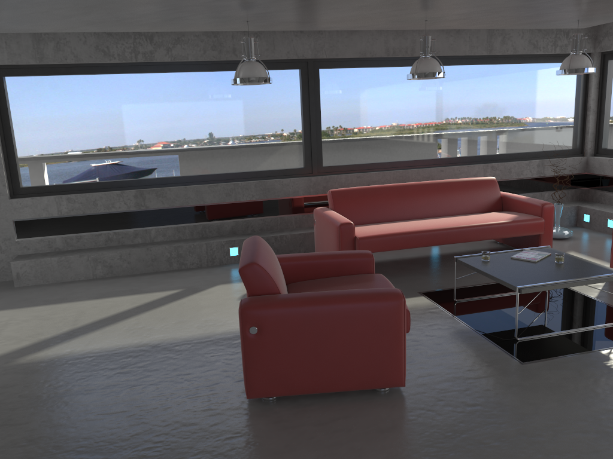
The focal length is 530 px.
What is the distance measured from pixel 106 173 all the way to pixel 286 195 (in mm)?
2234

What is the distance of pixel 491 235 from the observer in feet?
19.2

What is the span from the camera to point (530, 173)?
25.5 ft

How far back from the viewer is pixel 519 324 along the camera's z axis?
4.39 m

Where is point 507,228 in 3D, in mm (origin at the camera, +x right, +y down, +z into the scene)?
(2230, -10, 5876)

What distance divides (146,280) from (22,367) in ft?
6.98

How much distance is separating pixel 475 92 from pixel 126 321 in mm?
5542

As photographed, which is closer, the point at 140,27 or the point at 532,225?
the point at 140,27

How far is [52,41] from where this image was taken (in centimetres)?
592

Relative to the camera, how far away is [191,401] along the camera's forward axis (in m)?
3.42

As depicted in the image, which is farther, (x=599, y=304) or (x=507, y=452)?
(x=599, y=304)

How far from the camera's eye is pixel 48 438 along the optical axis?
3.09 m

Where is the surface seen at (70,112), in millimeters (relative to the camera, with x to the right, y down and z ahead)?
(-2770, -1383, 6243)

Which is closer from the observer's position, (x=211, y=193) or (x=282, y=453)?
(x=282, y=453)

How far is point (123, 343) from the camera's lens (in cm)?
436

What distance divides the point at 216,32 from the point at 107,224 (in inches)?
105

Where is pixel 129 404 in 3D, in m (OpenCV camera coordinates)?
(-1.14, 1.13, 3.42)

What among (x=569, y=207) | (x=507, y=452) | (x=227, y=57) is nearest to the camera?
(x=507, y=452)

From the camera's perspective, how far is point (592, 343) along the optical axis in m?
3.99

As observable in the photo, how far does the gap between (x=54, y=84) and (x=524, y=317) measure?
5.60 metres

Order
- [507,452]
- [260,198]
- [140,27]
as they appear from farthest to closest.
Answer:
[260,198]
[140,27]
[507,452]

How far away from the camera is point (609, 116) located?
7.72 m

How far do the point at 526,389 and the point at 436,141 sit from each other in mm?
4683
